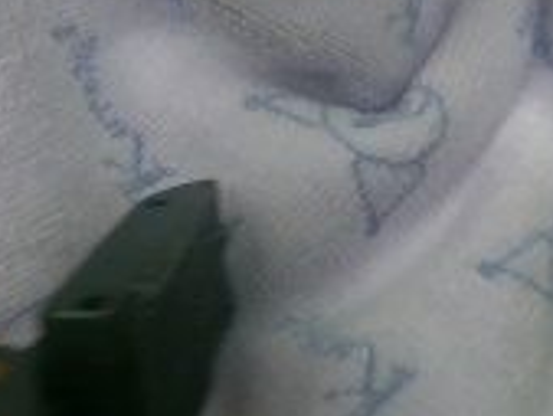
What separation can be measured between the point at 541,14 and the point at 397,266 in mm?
41

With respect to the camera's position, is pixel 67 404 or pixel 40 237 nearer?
pixel 67 404

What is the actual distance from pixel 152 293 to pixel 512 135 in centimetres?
5.1

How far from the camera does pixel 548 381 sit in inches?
3.22

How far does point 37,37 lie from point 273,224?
0.039 metres

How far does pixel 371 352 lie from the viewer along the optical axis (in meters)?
0.086

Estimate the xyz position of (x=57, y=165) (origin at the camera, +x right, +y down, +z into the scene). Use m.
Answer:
(-0.028, -0.005, 0.099)

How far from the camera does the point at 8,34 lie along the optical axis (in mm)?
97

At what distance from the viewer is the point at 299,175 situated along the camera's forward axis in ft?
0.301

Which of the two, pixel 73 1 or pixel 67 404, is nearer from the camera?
pixel 67 404

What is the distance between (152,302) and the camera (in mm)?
70

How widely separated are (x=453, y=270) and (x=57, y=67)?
58 millimetres

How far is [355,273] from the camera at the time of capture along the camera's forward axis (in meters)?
0.091

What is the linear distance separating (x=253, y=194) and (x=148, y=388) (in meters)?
0.031

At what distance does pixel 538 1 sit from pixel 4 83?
0.235 ft

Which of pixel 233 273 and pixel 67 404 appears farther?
pixel 233 273

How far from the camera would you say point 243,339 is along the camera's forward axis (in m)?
0.091

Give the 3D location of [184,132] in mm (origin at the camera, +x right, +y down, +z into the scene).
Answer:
(-12, -10, 99)

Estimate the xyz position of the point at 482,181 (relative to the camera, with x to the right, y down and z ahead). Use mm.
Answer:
(27, -3, 91)

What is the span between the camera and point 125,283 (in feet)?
0.240

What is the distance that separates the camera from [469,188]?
0.092 metres
